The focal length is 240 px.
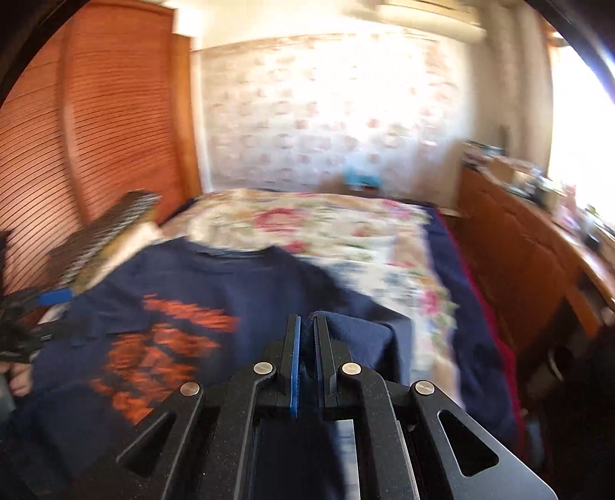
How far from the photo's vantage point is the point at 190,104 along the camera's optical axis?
5.564ft

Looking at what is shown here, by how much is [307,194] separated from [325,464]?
1394 mm

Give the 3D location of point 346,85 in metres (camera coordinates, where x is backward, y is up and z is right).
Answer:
(-1.511, 1.412, 0.327)

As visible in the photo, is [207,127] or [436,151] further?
[207,127]

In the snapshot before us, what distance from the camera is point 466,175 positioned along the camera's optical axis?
1500 millimetres

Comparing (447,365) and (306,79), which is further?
(306,79)

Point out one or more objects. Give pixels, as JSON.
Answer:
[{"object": "slatted wooden wardrobe", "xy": [96, 135]}]

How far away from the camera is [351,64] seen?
139.1cm

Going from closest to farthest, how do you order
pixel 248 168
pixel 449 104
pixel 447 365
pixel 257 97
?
pixel 447 365, pixel 449 104, pixel 257 97, pixel 248 168

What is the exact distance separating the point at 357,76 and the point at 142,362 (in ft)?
6.879

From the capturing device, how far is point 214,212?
1.239 meters

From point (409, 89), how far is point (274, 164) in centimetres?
136.8

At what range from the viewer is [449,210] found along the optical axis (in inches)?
68.20

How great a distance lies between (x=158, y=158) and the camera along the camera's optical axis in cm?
105.7

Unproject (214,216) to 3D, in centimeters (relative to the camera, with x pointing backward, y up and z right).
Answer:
(-121.0, 24.4, -49.4)

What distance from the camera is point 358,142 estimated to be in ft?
5.788

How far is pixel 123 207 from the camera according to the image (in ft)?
1.370

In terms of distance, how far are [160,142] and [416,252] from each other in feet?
4.636
